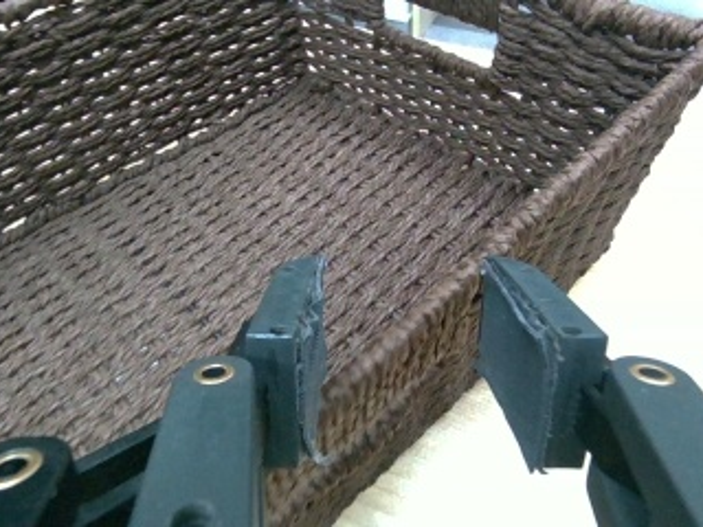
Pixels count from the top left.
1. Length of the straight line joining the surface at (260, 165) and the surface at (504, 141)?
The direct distance between the surface at (260, 165) and the surface at (504, 141) works out to 15.7 cm.
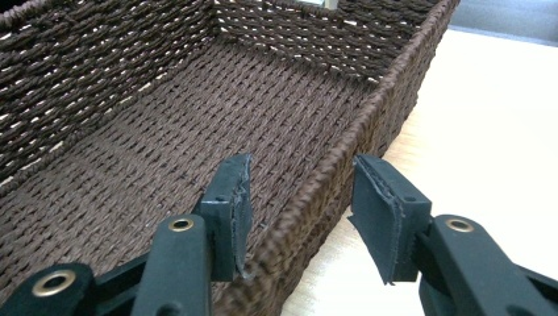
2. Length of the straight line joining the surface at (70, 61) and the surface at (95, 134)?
The direct distance between the surface at (70, 61) and the surface at (95, 134) works out to 6.9 cm.
